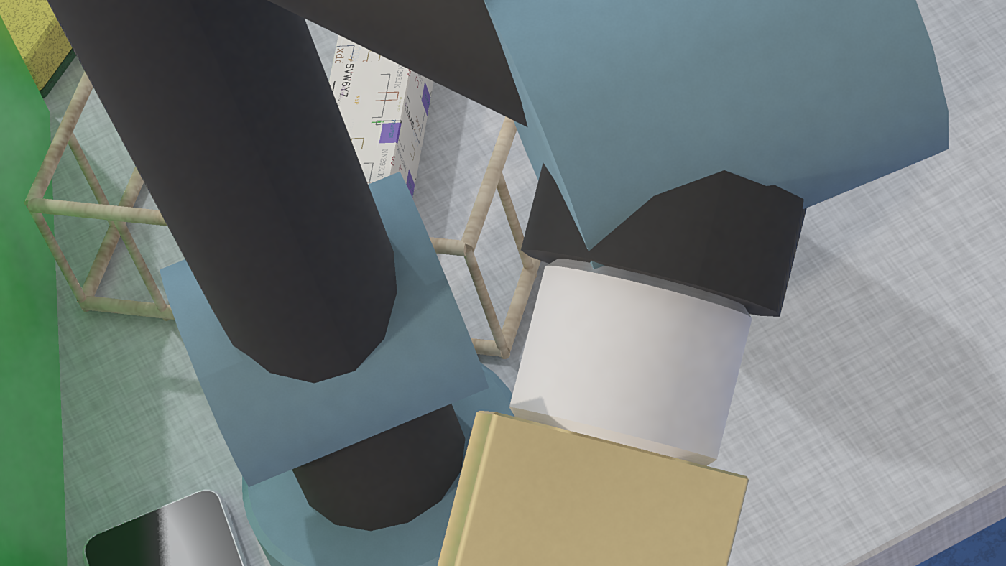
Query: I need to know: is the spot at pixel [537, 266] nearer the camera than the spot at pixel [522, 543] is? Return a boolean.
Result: False
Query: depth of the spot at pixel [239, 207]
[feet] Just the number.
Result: 3.8
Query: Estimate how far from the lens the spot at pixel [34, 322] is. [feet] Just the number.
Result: 5.0
